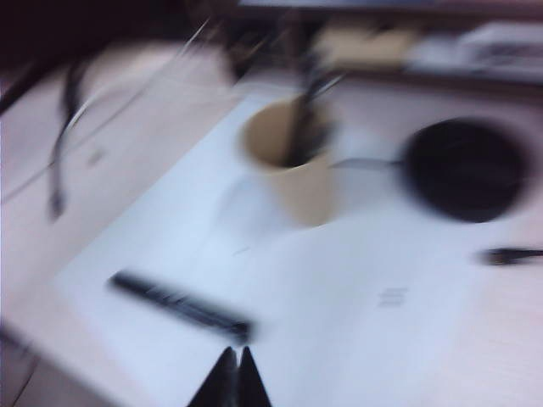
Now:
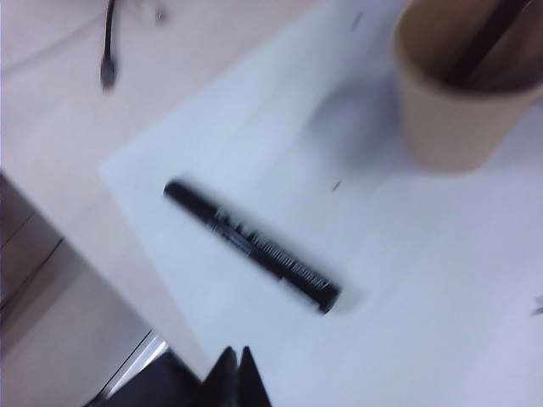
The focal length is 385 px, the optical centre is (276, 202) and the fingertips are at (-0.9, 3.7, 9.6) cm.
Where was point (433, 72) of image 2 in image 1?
[273, 162]
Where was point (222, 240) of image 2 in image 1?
[159, 311]
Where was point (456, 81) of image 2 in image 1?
[288, 163]
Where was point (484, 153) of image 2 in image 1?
[326, 204]
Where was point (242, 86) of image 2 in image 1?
[162, 197]
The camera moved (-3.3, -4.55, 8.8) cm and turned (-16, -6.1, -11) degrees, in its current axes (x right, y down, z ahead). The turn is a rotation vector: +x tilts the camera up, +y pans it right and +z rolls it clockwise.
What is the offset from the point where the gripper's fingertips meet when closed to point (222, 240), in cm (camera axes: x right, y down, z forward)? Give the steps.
Same point in image 1: (159, 311)
Lens distortion: small
With the camera's turn undone = (159, 311) rotated by (16, 6.1, 11) degrees = (198, 181)
Shift in y = 181 - 240 = -59 px
Pixels from centre = 181 - 202 = -21 px
Depth = (focal length * move down - pixels from centre * move ahead) / shift = (385 * (-4.55) - (-21) * 8.8) / (-59) = (-1751.75 - (-184.8)) / (-59) = -1566.95 / (-59) = 26.6 cm
Right of the camera = (x - centre x) * depth / focal length = (222 - 276) * 26.6 / 385 = -3.7 cm
Down from the camera = (y - centre y) * depth / focal length = (240 - 202) * 26.6 / 385 = 2.6 cm
From the fingertips = (right, down, depth) - fingertips = (-3.7, 2.6, 26.6) - (-0.9, 3.7, 9.6) = (-2.8, -1.1, 17.0) cm
Would closing now pinch that exact spot? no
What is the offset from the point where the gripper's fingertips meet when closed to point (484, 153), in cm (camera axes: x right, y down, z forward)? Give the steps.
Same point in image 1: (326, 204)
Lens distortion: small
With the camera's turn undone = (326, 204) rotated by (16, 6.1, 11) degrees = (380, 108)
Shift in x = 380 - 484 = -104 px
Pixels from centre = 380 - 276 = 104 px
Depth = (focal length * move right - pixels from centre * move ahead) / shift = (385 * (-3.3) - 104 * 8.8) / (-104) = (-1270.5 - 915.2) / (-104) = -2185.7 / (-104) = 21.0 cm
Right of the camera = (x - centre x) * depth / focal length = (484 - 276) * 21.0 / 385 = 11.3 cm
Down from the camera = (y - centre y) * depth / focal length = (153 - 202) * 21.0 / 385 = -2.7 cm
From the fingertips = (right, down, depth) - fingertips = (11.3, -2.7, 21.0) - (-0.9, 3.7, 9.6) = (12.2, -6.4, 11.4) cm
Would closing now pinch that exact spot? no
